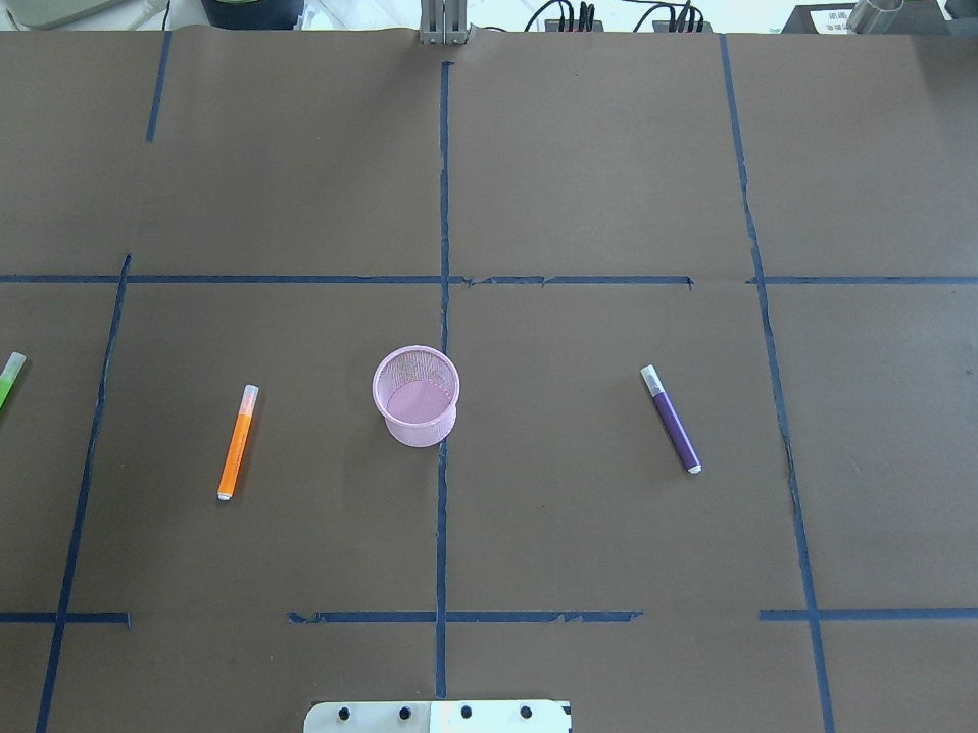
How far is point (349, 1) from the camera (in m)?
1.199
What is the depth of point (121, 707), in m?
0.721
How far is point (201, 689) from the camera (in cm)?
73.0
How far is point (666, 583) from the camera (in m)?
0.771
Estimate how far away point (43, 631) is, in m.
0.745
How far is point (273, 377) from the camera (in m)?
0.853
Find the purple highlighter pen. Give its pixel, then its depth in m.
(670, 419), 0.827 m
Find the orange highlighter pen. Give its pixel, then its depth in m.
(233, 461), 0.804 m
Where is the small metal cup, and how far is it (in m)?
(870, 15), 1.075 m
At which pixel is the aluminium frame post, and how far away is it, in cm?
(443, 20), 99.6 cm
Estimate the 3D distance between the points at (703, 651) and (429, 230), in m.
0.587
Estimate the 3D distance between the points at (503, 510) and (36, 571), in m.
0.507
